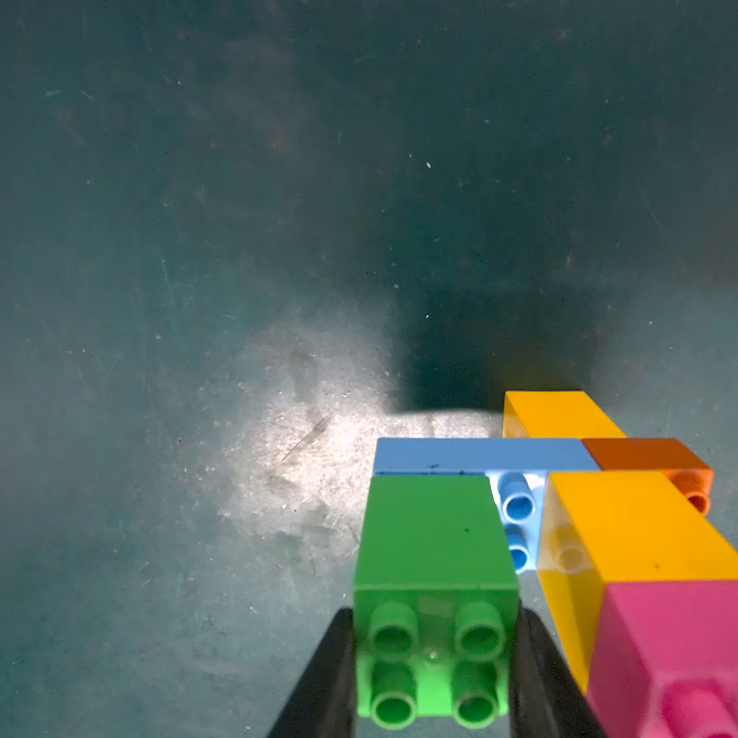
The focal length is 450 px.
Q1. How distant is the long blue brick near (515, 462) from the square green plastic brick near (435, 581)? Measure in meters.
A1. 0.047 meters

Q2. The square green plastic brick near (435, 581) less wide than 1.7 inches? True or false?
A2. True

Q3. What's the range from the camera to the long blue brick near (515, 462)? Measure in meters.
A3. 0.122 meters

